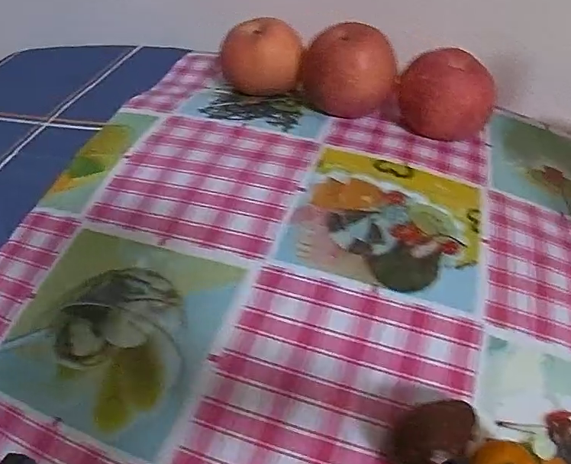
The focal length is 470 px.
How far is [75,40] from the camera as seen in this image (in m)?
0.494

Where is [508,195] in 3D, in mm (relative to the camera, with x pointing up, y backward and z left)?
(31, -306, -158)

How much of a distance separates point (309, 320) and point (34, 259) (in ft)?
0.559

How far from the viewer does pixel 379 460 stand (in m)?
0.181

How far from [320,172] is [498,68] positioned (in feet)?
0.708

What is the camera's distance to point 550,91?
36.8cm

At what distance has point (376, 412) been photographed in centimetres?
19.7

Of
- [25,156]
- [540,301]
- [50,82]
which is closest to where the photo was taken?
[540,301]

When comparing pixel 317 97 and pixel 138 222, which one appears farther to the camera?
pixel 317 97

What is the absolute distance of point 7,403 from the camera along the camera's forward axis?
0.629ft

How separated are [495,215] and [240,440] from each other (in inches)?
8.37

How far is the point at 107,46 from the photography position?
0.486 m

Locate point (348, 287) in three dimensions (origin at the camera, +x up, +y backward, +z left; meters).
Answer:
(-0.028, -0.242, -0.033)

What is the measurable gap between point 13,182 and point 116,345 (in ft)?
0.608

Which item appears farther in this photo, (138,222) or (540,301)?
(138,222)

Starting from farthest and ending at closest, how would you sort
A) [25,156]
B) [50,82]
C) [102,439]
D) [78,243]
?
1. [50,82]
2. [25,156]
3. [78,243]
4. [102,439]

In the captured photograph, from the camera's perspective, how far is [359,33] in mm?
334

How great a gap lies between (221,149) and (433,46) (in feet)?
0.723

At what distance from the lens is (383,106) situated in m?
0.386

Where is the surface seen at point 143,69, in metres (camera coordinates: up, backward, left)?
(0.165, -0.432, 0.135)

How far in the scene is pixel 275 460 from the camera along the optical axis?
0.181 metres

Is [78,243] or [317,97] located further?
[317,97]

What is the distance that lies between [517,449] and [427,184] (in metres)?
0.186
